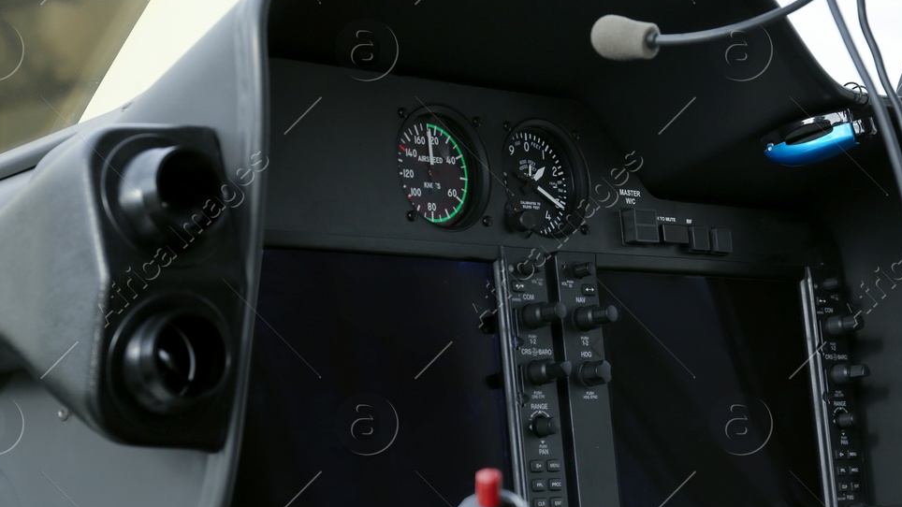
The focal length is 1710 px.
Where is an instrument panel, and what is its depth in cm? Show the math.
Pixel: (531, 356)
Endpoints: (267, 244), (865, 496)
Apparent size = √((865 − 267)² + (496 − 244)²) = 649 px
Actual size ≈ 43.8 cm
Depth = focal length × actual size ÷ apparent size = 1710 × 43.8 ÷ 649 = 115.4 cm
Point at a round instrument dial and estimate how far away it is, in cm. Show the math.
Pixel: (543, 180)
Endpoints: (533, 124), (551, 235)
Apparent size = √((551 − 533)² + (235 − 124)²) = 112 px
Actual size ≈ 7.9 cm
Depth = focal length × actual size ÷ apparent size = 1710 × 7.9 ÷ 112 = 120.6 cm
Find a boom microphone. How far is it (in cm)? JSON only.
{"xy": [650, 37], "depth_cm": 92.9}
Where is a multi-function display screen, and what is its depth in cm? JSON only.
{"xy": [366, 398], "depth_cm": 107.5}
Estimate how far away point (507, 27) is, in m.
1.136
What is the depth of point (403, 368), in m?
1.097
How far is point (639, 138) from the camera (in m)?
1.253
